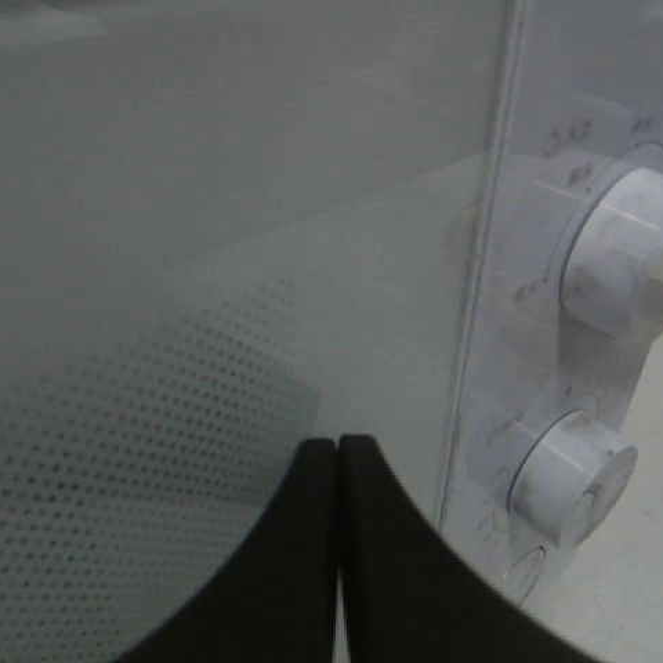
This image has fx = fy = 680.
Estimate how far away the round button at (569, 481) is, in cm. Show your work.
Real size ~ 3.4 cm
Edge pixels: (536, 529), (607, 429)
Size in pixels = sqrt((607 - 536)**2 + (529 - 429)**2) = 123 px
Distance = focal length * real size / size in pixels = 680 * 3.4 / 123 = 18.8 cm
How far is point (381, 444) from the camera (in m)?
0.139
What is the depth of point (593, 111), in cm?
13.6
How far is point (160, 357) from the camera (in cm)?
9.4
